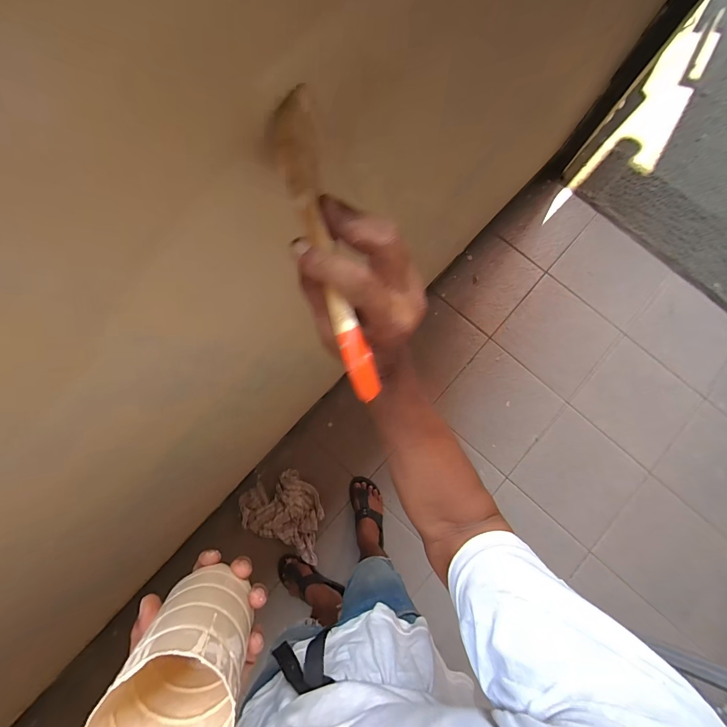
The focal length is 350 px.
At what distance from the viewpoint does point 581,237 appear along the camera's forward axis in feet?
5.003

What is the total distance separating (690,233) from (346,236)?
1795 millimetres

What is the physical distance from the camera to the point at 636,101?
1.482m

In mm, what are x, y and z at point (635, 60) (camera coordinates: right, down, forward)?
(803, -891, 1019)

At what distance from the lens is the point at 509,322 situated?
1461 millimetres

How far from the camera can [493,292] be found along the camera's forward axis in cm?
152.6

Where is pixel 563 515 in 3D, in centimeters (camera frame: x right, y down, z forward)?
(75.3, 57.2, 129.9)

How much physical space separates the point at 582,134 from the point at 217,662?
178.7 centimetres

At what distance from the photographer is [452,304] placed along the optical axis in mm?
1478

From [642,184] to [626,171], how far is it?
8.7cm

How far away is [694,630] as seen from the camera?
48.57 inches

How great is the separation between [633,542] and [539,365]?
768 millimetres

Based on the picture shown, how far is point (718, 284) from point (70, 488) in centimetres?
255.2

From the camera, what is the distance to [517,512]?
133.2 cm

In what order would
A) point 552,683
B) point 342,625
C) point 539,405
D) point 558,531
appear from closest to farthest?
point 552,683 < point 342,625 < point 558,531 < point 539,405

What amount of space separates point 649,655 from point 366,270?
1.006ft

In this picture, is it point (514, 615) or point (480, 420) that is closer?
point (514, 615)

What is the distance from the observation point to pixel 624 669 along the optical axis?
21.2 cm

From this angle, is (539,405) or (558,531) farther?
(539,405)

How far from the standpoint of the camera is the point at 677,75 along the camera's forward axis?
55.58 inches

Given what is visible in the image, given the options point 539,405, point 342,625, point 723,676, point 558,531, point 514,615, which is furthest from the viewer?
point 539,405

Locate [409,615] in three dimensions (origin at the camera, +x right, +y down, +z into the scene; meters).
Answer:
(0.071, 0.394, 0.541)

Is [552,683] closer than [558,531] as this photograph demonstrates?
Yes
